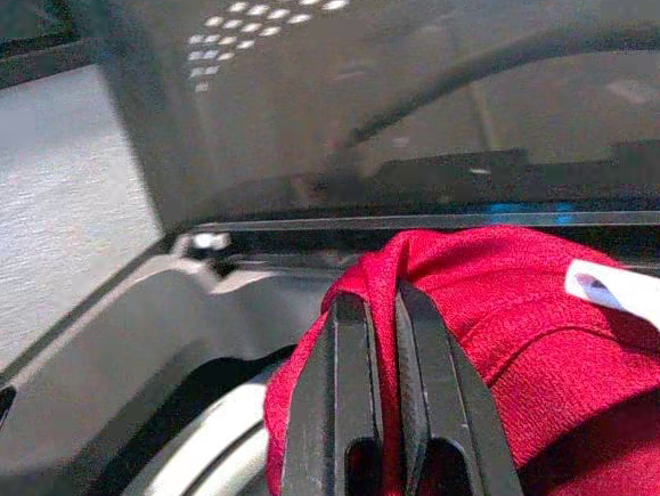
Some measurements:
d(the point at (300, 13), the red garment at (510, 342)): 8.5 inches.
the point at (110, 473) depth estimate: 12.8 inches.
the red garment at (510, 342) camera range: 3.7 inches.
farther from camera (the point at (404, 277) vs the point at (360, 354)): The point at (404, 277).
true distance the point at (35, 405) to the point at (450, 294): 11.1 inches.
